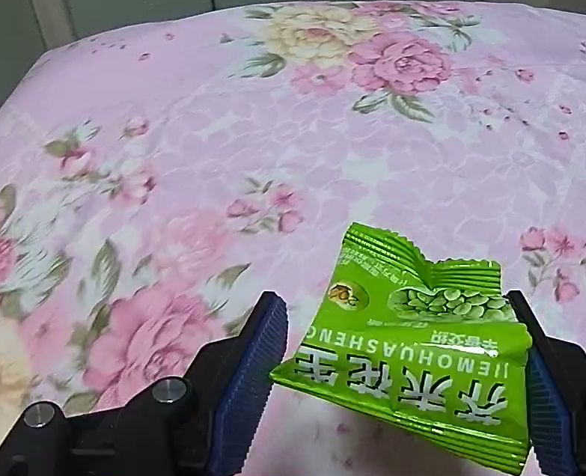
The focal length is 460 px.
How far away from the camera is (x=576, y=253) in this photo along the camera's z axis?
8.67 inches

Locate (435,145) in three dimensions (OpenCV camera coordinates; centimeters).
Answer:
(8.9, -5.8, 27.7)

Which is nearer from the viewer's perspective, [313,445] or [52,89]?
[313,445]

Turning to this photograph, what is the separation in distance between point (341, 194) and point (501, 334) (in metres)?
0.175

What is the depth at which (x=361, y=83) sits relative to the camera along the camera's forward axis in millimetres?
318

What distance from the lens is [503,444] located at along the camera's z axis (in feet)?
0.276

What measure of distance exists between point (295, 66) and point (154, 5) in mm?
843

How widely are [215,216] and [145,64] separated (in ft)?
0.553

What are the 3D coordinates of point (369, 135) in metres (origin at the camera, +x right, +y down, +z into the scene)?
(0.048, -0.065, 0.286)

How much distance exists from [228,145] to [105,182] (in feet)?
0.274

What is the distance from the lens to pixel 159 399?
8.2 centimetres

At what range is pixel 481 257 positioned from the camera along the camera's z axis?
228mm

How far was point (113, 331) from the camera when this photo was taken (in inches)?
8.56

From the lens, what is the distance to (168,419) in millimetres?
77

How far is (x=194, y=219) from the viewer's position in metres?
0.256

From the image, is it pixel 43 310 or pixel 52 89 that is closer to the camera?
pixel 43 310

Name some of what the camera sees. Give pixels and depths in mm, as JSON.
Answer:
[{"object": "crumpled green snack packet", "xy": [411, 352], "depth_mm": 94}, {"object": "pink floral tablecloth", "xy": [313, 141], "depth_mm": 286}]
